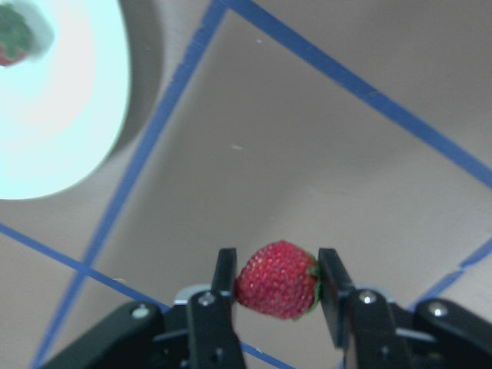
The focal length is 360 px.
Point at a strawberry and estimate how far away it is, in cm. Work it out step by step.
Location: (277, 284)
Endpoints: (246, 265), (317, 296)
Size in pixels = √((317 - 246)² + (296 - 265)²) = 77 px
Real size ≈ 3.1 cm
Distance = focal length · real size / size in pixels = 360 · 3.1 / 77 = 14.5 cm
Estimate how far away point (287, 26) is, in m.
0.20
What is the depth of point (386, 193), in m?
0.24
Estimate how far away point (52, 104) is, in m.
0.22
